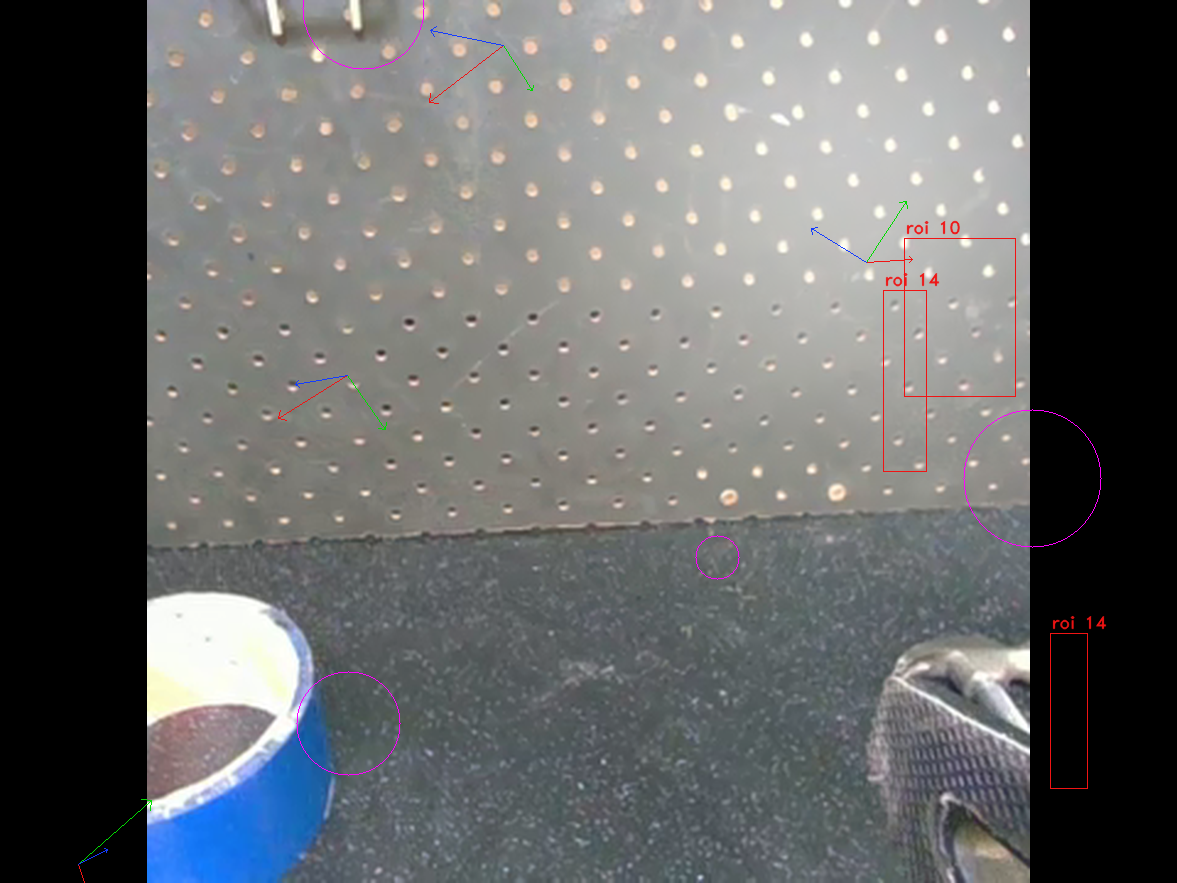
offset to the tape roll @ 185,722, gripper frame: 11.6 cm to the left / 15.0 cm down / 13.2 cm forward
